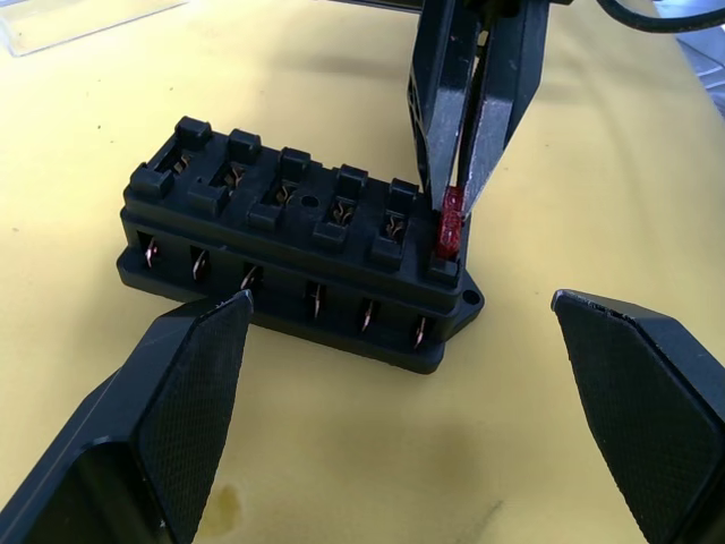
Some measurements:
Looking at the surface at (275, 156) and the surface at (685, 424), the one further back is the surface at (275, 156).
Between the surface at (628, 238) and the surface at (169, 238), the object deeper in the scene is the surface at (628, 238).
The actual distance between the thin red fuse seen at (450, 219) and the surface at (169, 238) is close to 7.7 cm.
